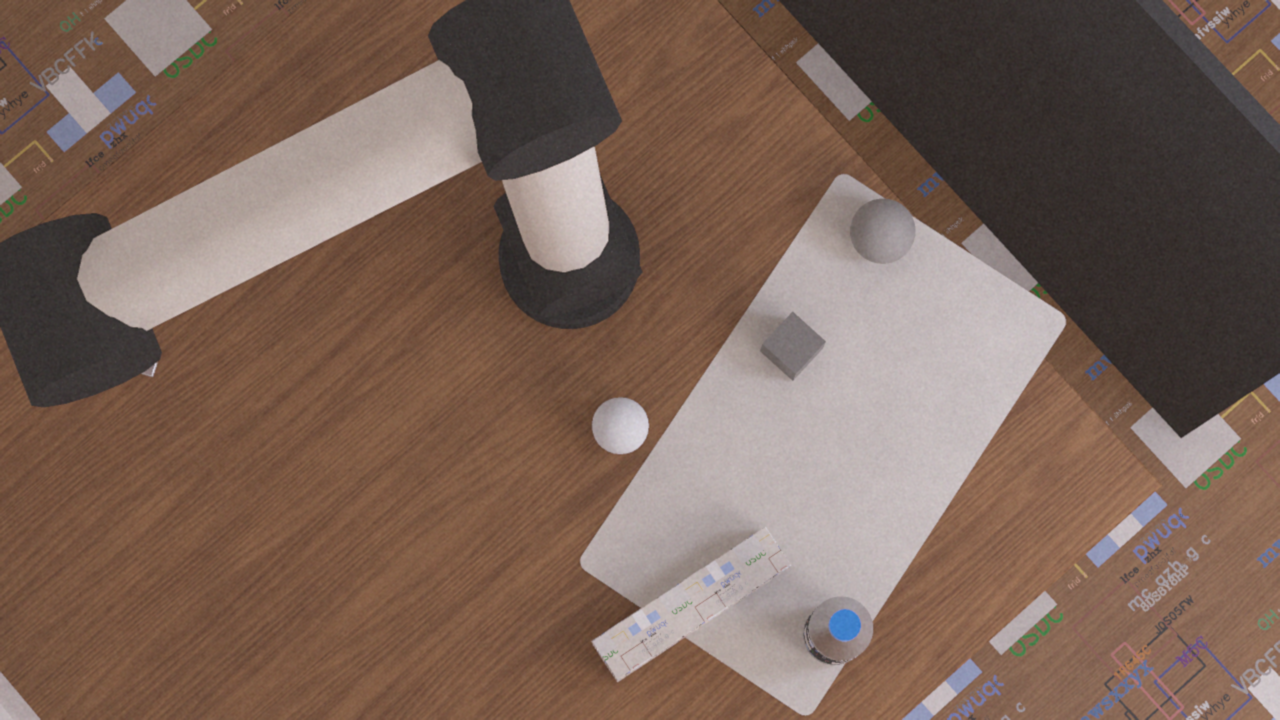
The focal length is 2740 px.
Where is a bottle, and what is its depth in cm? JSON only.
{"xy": [837, 630], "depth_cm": 261.4}
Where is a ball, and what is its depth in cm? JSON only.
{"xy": [620, 425], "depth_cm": 273.8}
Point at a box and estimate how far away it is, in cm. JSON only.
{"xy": [691, 604], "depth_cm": 272.7}
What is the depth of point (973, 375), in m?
2.81
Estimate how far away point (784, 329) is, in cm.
276.5
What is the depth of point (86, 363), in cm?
211.8
